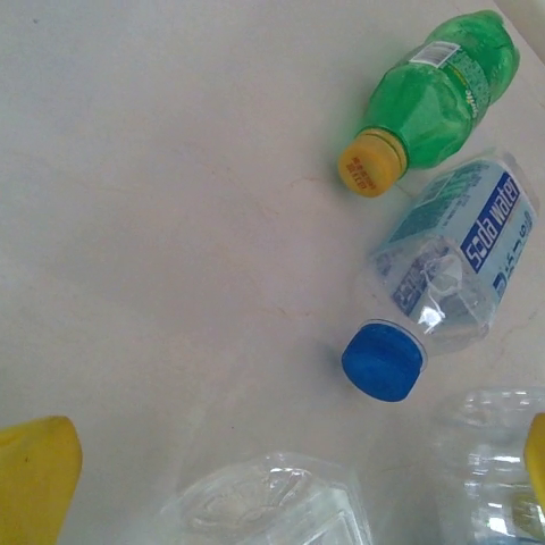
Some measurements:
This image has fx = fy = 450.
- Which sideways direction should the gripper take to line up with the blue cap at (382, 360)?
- Right.
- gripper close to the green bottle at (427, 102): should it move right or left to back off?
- Left.
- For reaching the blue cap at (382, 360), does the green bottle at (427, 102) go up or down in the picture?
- Down.
